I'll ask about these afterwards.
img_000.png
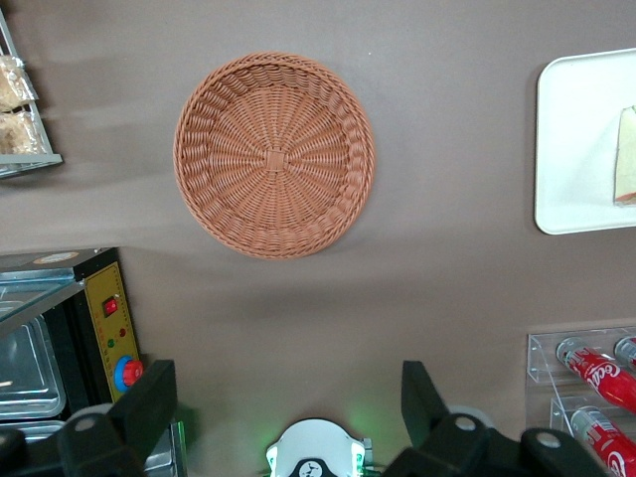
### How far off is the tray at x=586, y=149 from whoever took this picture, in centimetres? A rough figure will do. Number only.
59

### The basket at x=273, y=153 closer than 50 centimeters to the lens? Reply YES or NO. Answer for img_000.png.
NO

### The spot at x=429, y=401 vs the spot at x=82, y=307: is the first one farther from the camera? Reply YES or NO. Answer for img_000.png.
NO

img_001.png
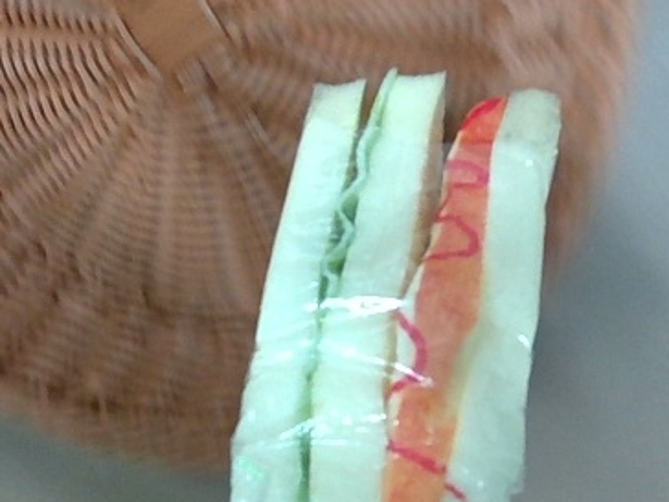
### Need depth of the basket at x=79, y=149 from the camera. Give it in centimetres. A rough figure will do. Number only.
28

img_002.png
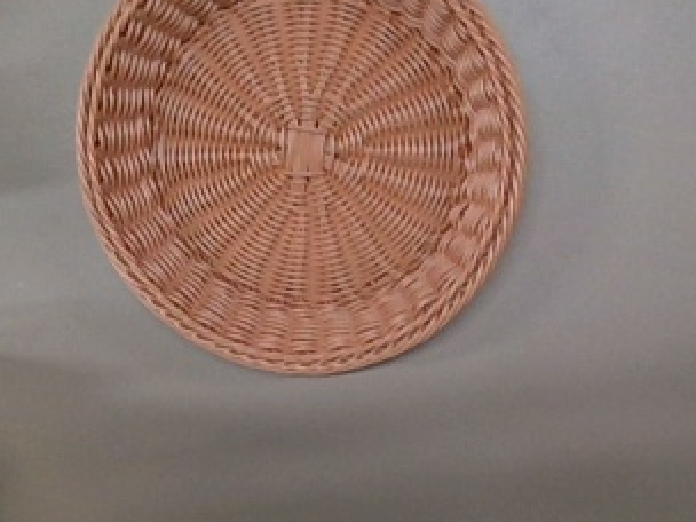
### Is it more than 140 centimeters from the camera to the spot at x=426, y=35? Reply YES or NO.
NO

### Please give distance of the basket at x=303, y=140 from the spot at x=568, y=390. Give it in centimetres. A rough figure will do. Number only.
26

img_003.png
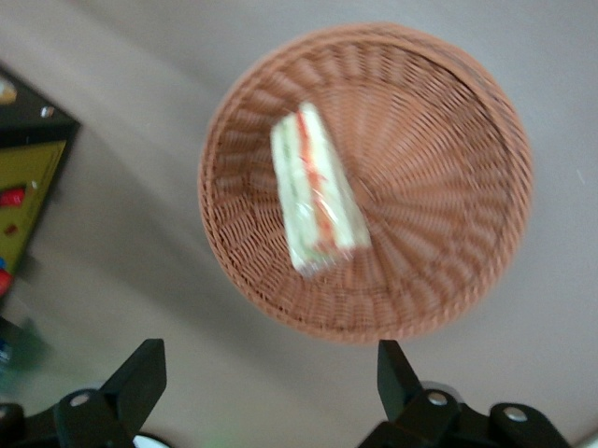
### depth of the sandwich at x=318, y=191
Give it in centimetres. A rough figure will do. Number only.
29

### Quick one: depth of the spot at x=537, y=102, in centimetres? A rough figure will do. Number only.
32

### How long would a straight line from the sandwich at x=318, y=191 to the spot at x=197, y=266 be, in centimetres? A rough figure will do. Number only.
22

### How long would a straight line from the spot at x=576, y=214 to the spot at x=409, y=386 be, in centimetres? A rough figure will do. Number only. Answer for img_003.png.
34

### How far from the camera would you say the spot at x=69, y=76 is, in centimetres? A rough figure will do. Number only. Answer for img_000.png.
59

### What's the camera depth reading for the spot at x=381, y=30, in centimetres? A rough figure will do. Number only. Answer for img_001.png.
24

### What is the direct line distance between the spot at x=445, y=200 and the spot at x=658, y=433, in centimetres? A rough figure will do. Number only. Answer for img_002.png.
24

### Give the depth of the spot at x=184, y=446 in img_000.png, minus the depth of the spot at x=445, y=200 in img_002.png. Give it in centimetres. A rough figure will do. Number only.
10

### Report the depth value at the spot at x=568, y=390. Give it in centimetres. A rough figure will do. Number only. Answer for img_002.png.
64

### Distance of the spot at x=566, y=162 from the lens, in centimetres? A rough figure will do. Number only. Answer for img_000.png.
60

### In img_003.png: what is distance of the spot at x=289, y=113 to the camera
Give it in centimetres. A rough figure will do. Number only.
35

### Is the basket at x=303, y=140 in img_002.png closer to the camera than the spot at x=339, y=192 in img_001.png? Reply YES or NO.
NO

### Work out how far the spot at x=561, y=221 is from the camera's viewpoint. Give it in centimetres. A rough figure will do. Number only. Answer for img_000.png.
62

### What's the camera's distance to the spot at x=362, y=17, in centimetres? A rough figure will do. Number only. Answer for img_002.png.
61

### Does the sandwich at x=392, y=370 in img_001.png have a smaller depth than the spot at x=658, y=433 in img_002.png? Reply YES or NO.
YES

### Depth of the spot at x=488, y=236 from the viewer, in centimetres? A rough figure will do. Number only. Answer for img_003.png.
33

